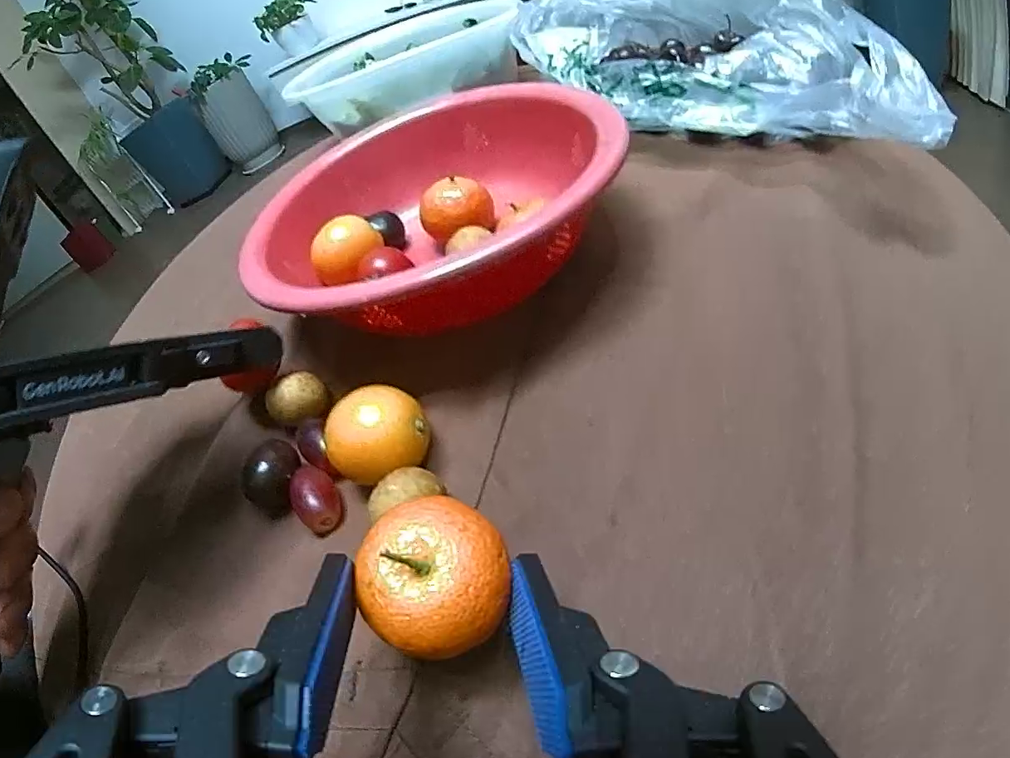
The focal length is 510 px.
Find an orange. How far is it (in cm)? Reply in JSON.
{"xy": [429, 566], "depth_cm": 10.8}
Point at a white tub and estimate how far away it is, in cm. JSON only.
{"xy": [448, 56], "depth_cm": 29.3}
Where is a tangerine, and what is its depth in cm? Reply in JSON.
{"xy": [453, 202], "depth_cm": 23.2}
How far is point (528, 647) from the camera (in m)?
0.10
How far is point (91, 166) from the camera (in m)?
2.06
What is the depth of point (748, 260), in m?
0.18
